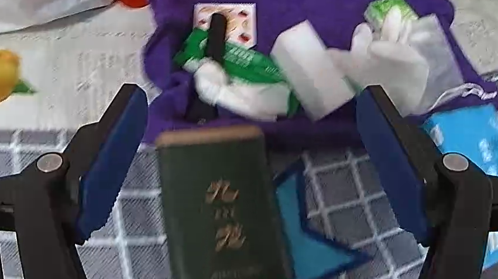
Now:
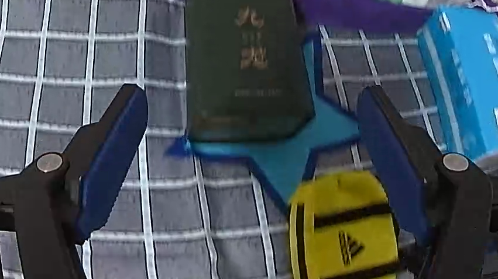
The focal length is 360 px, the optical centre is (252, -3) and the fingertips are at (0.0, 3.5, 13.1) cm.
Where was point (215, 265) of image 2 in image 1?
out of view
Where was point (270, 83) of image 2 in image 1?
[247, 262]
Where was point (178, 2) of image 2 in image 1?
[150, 148]
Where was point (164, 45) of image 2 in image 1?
[140, 200]
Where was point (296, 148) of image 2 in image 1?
out of view
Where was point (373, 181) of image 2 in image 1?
out of view
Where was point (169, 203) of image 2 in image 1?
out of view
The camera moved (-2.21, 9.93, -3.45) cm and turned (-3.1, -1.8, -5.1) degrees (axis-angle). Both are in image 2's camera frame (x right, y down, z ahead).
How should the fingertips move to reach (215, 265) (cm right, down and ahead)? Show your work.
Same point in image 1: out of view, so can't triangulate
Estimated depth ≈ 17.9 cm
Right of the camera ≈ -2.3 cm
Down from the camera ≈ 16.9 cm
From the fingertips = (right, down, depth) - fingertips = (-2.3, 16.9, 17.9) - (0.0, 3.5, 13.1) = (-2.3, 13.4, 4.8) cm
Between the fingers? no
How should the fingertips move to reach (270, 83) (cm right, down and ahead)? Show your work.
Same point in image 1: (247, 262)
Lens distortion: too large to triangulate
Estimated depth ≈ 22.2 cm
Right of the camera ≈ 1.1 cm
Down from the camera ≈ 5.5 cm
From the fingertips = (right, down, depth) - fingertips = (1.1, 5.5, 22.2) - (0.0, 3.5, 13.1) = (1.1, 2.0, 9.1) cm
Between the fingers? no
